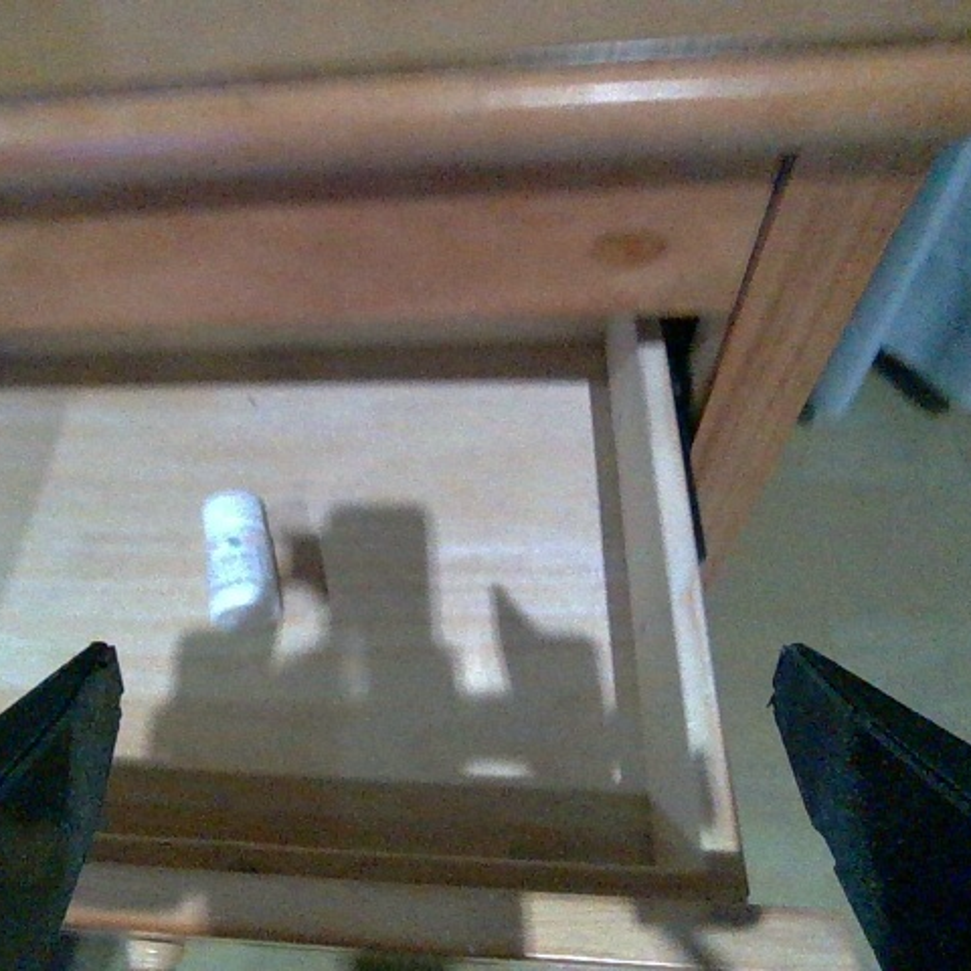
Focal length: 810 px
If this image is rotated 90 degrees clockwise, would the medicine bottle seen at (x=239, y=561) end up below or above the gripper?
above
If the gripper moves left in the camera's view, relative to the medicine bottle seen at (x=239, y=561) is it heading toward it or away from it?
toward it
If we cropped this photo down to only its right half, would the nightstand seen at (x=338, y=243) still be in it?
no
